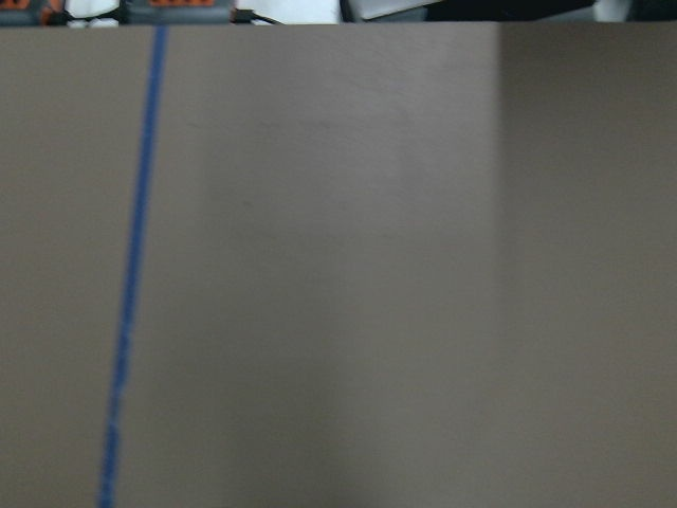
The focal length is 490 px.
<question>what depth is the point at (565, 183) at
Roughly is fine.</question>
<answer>About 35 cm.</answer>
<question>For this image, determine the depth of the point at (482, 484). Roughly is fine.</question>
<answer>Roughly 32 cm.</answer>
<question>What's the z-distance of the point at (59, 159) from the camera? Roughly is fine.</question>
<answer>Roughly 37 cm from the viewpoint.</answer>
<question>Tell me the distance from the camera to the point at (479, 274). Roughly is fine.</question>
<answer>Maybe 34 cm.</answer>
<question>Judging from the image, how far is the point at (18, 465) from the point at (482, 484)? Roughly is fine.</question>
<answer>Roughly 31 cm in a straight line.</answer>
